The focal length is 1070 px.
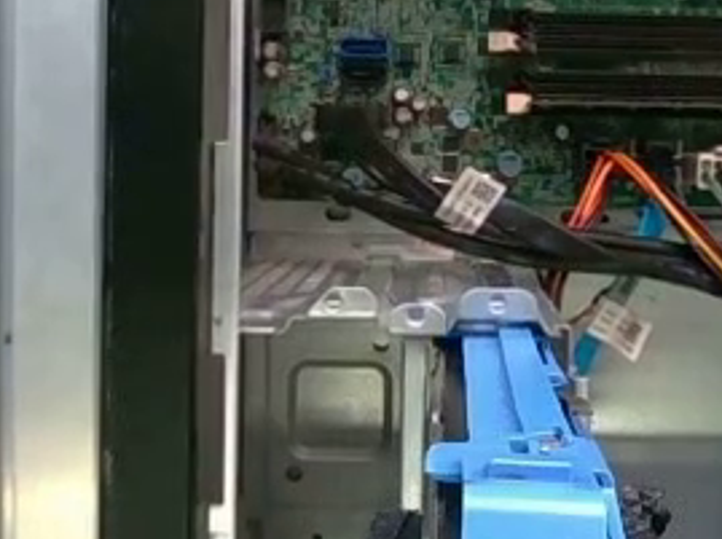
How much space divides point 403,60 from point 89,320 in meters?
0.15

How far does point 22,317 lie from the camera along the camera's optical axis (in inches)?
15.87

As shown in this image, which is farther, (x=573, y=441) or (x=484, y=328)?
(x=484, y=328)

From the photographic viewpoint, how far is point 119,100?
0.713 feet

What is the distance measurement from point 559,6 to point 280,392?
17.2 cm

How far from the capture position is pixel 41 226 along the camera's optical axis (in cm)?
39.9

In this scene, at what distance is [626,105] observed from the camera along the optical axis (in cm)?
35.3

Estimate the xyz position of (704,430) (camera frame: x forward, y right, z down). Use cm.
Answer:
(39.5, 12.8, 6.0)

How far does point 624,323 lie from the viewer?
13.25 inches

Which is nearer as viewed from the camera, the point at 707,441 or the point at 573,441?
the point at 573,441

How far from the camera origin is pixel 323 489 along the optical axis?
40.2cm

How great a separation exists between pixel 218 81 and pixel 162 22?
1.7 cm

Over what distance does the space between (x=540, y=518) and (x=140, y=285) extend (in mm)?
121

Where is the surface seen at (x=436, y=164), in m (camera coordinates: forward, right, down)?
(0.370, 0.027, -0.037)

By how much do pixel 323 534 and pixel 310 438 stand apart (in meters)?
0.04

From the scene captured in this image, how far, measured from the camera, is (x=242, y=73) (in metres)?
0.22

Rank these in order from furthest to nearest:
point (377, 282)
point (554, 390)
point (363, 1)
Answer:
1. point (363, 1)
2. point (377, 282)
3. point (554, 390)

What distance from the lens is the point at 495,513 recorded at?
12.3cm

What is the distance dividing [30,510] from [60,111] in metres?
0.15

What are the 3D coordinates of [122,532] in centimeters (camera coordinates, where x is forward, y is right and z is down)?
(22.8, -4.8, 5.3)

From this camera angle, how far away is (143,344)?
222 millimetres

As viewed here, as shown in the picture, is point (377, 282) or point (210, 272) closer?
point (210, 272)

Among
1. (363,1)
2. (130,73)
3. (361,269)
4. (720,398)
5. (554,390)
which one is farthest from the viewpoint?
(720,398)
